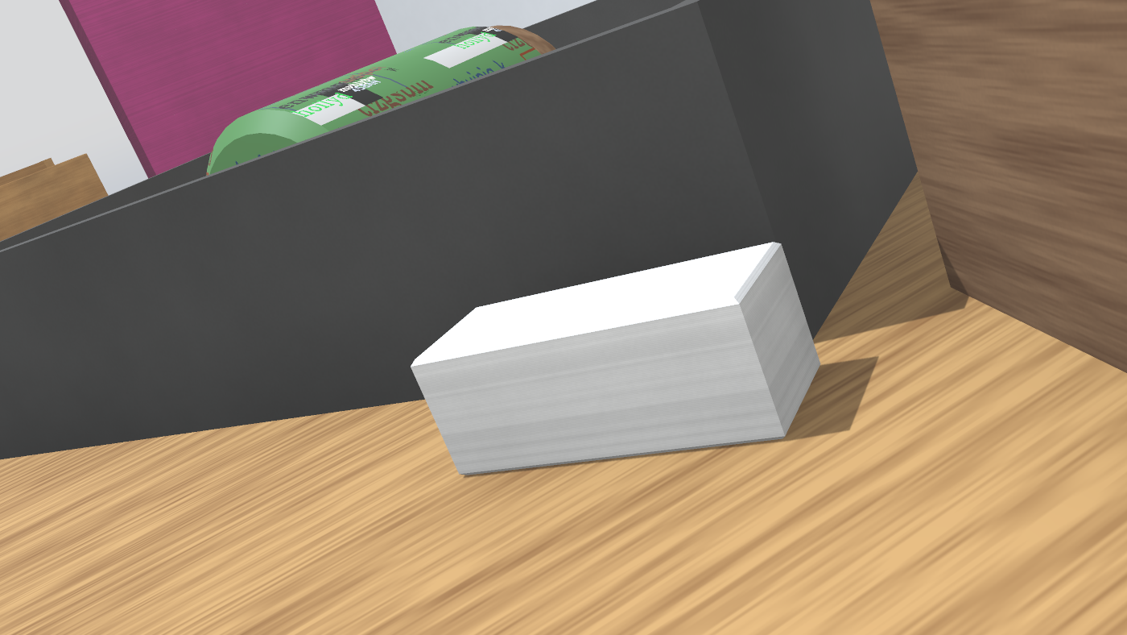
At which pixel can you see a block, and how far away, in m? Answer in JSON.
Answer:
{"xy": [625, 366], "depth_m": 0.196}

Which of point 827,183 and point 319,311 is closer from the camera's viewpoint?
point 827,183

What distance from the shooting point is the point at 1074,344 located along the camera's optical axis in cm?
18.0

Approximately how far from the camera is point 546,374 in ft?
0.672

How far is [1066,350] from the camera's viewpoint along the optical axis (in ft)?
0.594

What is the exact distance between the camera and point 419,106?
0.245m

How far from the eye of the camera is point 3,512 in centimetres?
34.0

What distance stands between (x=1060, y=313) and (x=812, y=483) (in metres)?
0.054

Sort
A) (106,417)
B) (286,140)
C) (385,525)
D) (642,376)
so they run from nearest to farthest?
1. (642,376)
2. (385,525)
3. (286,140)
4. (106,417)

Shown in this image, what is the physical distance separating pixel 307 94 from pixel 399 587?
21.4 centimetres

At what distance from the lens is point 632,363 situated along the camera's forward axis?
195 mm

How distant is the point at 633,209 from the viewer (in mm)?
230

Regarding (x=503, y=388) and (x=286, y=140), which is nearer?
(x=503, y=388)

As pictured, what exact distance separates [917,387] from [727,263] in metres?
0.041

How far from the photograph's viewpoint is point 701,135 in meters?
0.215

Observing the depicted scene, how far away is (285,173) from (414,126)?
0.153 feet

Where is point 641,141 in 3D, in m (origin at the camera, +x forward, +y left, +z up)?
(0.222, -0.017, 0.037)

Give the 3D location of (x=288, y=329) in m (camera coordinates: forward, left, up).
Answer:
(0.300, 0.079, -0.003)
